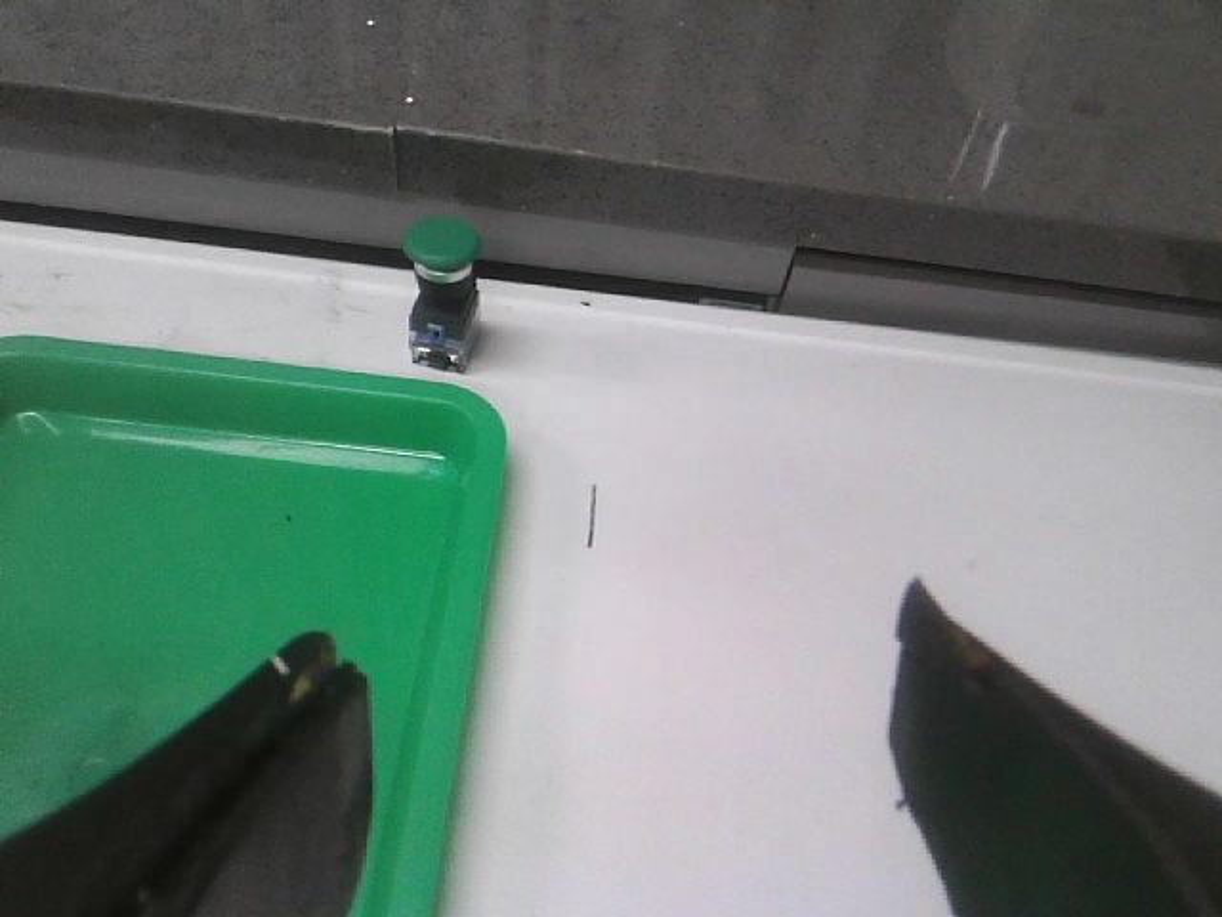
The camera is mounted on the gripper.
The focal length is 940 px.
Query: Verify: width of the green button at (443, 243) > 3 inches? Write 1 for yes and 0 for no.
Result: 0
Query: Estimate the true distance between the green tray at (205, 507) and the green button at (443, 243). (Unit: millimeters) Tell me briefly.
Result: distance from the green tray at (205, 507) to the green button at (443, 243) is roughly 167 millimeters
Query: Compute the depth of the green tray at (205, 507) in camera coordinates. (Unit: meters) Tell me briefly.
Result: Seen from the camera, the green tray at (205, 507) lies at a depth of 0.433 meters.
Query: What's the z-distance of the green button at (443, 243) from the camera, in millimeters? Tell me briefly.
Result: From the viewpoint of this photo, the green button at (443, 243) is 465 millimeters away.
